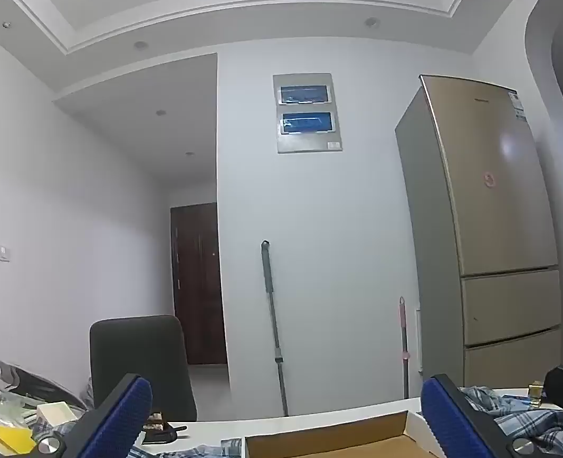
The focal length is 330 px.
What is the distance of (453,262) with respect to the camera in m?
1.083

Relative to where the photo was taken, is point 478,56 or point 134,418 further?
point 478,56

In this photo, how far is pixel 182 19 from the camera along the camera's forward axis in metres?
1.542

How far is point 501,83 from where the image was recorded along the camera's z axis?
1534mm

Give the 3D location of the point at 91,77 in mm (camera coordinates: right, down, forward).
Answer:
(-1324, -1127, 1832)

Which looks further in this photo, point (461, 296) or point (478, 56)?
point (478, 56)

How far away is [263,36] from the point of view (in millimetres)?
1797

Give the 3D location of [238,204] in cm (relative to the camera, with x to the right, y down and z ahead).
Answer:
(-21.1, -12.3, 160.2)

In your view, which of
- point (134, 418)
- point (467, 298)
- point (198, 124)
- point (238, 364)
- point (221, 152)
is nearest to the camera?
point (134, 418)

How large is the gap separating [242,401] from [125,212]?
239.5cm

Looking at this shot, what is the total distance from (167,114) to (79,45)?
3.529ft

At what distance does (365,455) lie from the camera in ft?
1.103

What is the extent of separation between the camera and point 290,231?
1.565m

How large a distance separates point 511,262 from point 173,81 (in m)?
2.268

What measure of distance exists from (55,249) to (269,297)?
1586 mm

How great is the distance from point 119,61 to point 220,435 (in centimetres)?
220.2

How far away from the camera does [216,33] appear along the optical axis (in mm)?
1714

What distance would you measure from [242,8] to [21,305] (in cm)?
213.4

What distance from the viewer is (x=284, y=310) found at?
1.488 metres

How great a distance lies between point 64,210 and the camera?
2024mm

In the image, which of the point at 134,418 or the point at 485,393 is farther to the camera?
the point at 485,393

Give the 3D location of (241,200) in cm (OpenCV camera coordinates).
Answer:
(-19.6, -14.4, 160.6)

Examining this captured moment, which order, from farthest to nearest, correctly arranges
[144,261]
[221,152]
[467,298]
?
[144,261] > [221,152] > [467,298]
